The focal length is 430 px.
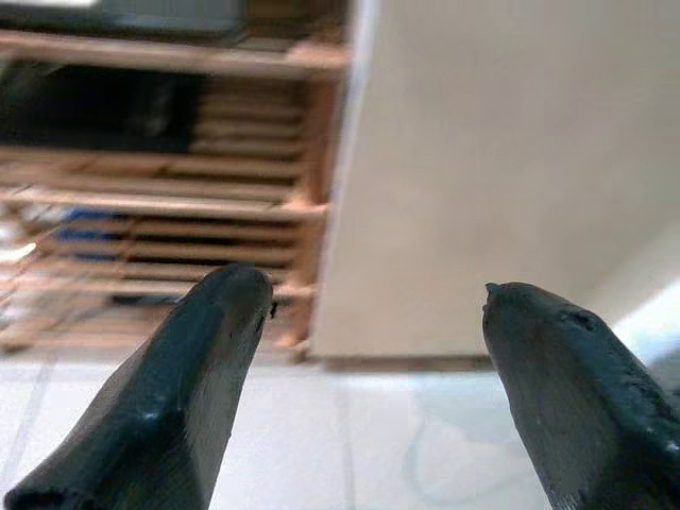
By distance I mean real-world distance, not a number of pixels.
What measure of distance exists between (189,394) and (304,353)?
84.1 centimetres

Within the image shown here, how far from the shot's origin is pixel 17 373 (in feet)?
2.648

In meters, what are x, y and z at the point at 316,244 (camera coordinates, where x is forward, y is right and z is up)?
(0.577, -0.033, 0.008)

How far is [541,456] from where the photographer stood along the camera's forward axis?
0.078 metres

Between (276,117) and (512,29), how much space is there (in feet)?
1.115

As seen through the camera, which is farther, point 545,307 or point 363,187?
point 363,187

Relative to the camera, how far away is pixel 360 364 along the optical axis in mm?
878

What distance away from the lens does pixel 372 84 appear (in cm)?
35.3

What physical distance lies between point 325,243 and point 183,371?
1.589 feet

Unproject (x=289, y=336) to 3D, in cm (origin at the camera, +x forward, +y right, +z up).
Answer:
(87.1, -10.4, -17.2)

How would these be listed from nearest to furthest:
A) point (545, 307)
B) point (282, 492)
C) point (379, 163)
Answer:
1. point (545, 307)
2. point (379, 163)
3. point (282, 492)

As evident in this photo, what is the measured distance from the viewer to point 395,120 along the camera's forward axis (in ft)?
1.257

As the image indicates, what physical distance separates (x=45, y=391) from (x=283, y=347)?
1.441ft

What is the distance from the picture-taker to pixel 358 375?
86.5 centimetres

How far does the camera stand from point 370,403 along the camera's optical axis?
837 millimetres

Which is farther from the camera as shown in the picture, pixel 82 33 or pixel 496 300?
pixel 82 33

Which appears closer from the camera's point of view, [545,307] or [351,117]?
[545,307]

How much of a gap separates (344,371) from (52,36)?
2.312 feet

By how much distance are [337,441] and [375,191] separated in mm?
532

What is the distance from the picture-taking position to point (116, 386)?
0.060m

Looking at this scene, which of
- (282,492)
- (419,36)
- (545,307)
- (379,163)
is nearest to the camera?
(545,307)

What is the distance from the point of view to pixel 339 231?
0.512 meters

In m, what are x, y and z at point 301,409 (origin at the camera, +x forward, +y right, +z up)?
(0.818, -0.076, -0.300)
